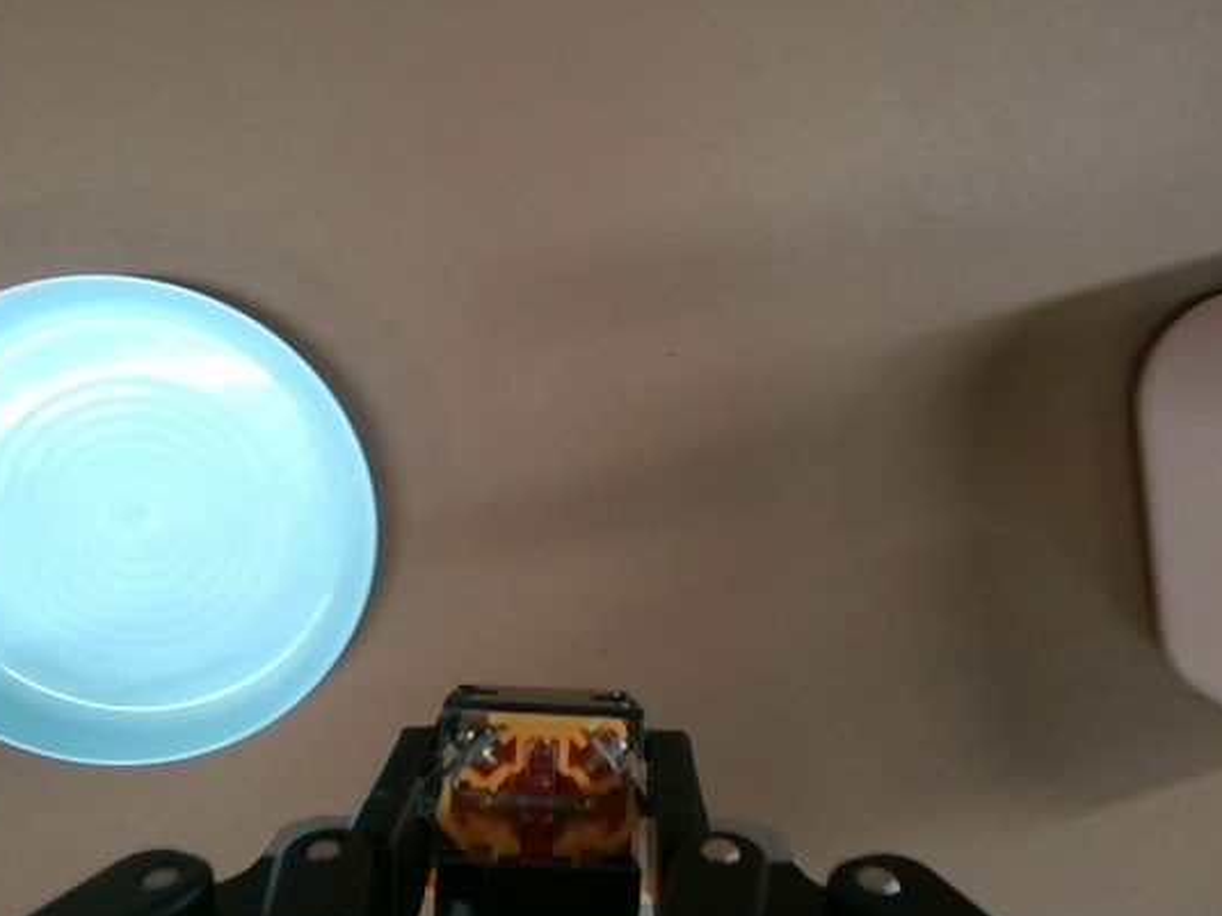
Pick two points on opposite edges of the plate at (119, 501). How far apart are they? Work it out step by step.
Actual size ≈ 18.5 cm
Opposite edges: (117, 277), (117, 764)
Apparent size = 764 - 277 = 487 px
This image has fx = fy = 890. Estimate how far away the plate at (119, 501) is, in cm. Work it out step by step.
Depth = focal length × actual size / apparent size = 890 × 18.5 / 487 = 33.8 cm
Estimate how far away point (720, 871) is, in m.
0.11
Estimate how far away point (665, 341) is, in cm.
36.8
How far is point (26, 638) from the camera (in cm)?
33.7
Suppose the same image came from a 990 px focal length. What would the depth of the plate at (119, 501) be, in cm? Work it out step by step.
Depth = focal length × actual size / apparent size = 990 × 18.5 / 487 = 37.6 cm
